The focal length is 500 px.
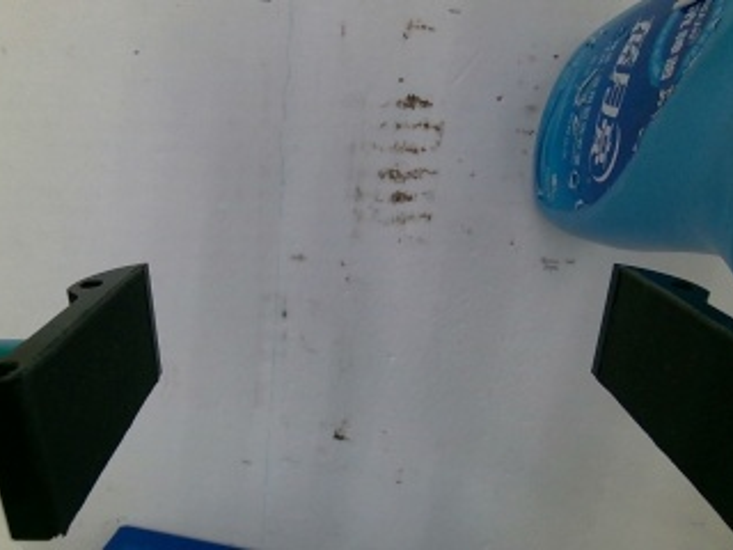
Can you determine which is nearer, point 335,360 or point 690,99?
point 690,99

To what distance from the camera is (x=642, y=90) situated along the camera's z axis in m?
0.15

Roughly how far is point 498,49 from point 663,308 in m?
0.18

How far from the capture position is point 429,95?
0.24 meters

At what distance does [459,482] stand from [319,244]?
0.15m

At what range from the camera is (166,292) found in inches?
10.45

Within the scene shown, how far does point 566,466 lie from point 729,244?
20.3cm

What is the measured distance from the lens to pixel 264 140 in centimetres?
24.6

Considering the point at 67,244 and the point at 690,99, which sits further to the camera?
the point at 67,244

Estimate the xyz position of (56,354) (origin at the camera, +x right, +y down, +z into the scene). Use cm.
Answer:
(-4.4, 1.1, 6.7)

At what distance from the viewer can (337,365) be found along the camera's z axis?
0.27 meters

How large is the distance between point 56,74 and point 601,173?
0.26 m

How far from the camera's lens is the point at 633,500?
0.28m

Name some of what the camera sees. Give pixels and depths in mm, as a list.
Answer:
- bottle (697, 127): 118 mm

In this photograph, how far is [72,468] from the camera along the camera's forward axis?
0.229 ft

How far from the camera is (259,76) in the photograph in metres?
0.24

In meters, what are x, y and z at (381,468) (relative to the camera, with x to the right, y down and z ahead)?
(0.008, 0.109, 0.280)

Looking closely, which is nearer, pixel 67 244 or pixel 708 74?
pixel 708 74
